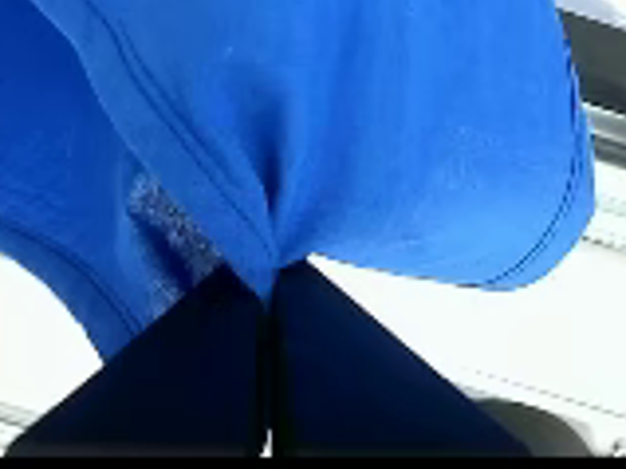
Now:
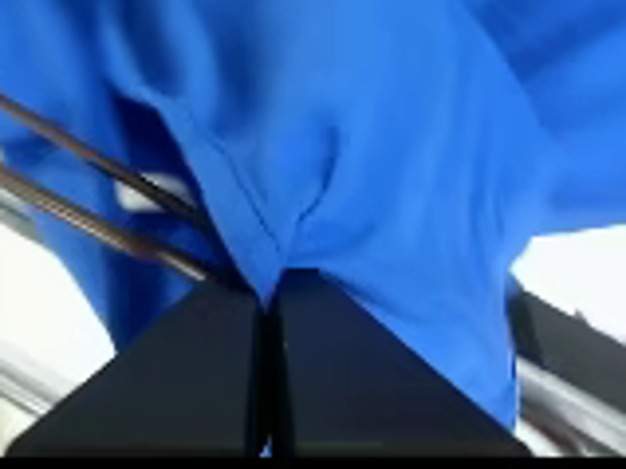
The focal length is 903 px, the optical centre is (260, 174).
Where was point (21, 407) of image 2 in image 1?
out of view
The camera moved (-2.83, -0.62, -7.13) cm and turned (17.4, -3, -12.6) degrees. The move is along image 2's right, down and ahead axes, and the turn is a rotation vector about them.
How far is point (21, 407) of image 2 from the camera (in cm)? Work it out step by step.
Match in image 1: out of view, so can't triangulate
Estimated depth ≈ 52.3 cm
